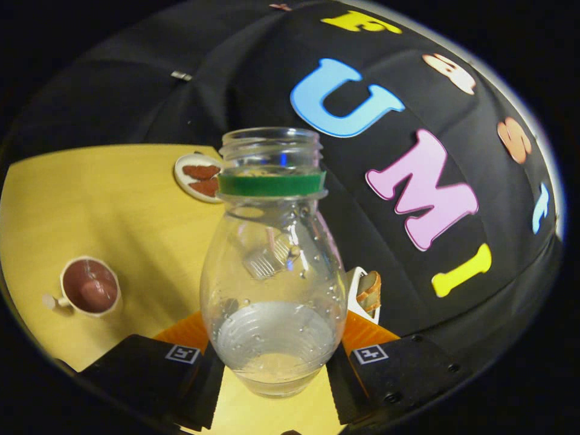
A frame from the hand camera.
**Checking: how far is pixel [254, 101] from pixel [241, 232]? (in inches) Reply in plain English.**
Between pixel [254, 101] and pixel [241, 232], the distance is 30.4 in.

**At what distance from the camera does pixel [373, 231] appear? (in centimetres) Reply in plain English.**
Pixel [373, 231] lies at roughly 60.2 cm from the camera.

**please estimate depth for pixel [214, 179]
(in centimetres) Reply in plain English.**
The distance from the camera to pixel [214, 179] is 60.1 cm.

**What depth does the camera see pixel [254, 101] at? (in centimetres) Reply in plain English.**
The range from the camera to pixel [254, 101] is 63.3 cm.

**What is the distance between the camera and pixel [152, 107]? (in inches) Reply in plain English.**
From where the picture was taken, pixel [152, 107] is about 25.3 in away.

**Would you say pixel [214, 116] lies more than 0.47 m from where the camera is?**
yep

